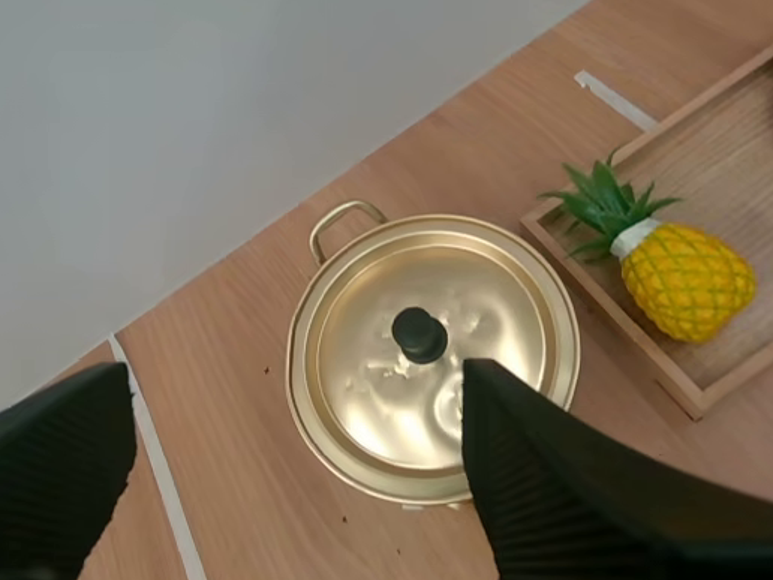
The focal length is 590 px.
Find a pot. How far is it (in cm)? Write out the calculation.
Location: (430, 354)
Opposite edges: (402, 502), (462, 217)
Apparent span = √((462 - 402)² + (502 - 217)²) = 291 px
Real span ≈ 16.6 cm
Depth = focal length · real span / apparent span = 590 · 16.6 / 291 = 33.7 cm
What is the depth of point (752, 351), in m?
0.334
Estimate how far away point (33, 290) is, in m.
0.421
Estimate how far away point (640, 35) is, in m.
0.475
